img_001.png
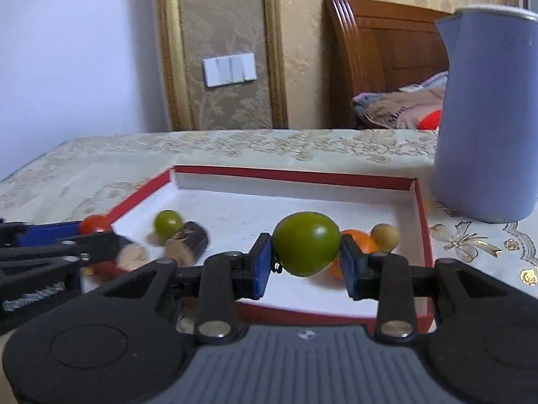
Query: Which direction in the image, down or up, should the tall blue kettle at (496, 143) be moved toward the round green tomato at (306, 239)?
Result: down
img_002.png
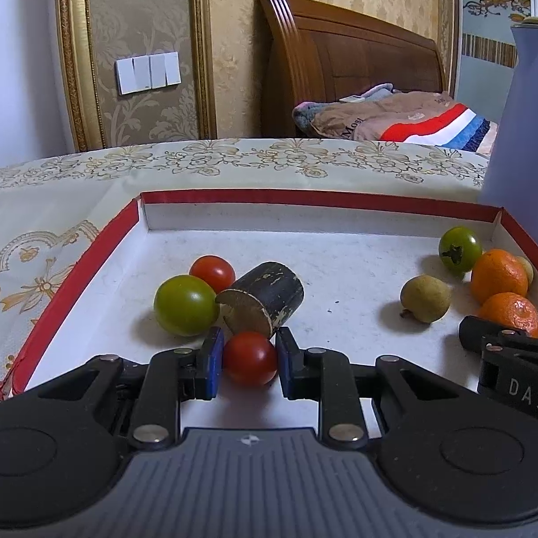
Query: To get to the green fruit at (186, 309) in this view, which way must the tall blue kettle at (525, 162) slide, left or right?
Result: left
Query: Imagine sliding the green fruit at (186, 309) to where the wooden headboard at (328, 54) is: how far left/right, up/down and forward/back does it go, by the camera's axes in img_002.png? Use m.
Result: right by 0.326 / up by 0.781 / forward by 0.899
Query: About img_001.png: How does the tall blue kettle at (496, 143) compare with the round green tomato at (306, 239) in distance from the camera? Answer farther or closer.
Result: farther
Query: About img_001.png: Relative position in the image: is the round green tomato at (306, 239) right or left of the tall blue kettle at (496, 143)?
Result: left
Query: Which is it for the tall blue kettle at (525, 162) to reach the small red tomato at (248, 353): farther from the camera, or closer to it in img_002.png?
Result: closer
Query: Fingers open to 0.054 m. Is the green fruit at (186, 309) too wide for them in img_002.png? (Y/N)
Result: N
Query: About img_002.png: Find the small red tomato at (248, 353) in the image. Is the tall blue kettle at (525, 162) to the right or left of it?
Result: right
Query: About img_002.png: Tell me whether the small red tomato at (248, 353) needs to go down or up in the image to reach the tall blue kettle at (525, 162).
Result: up
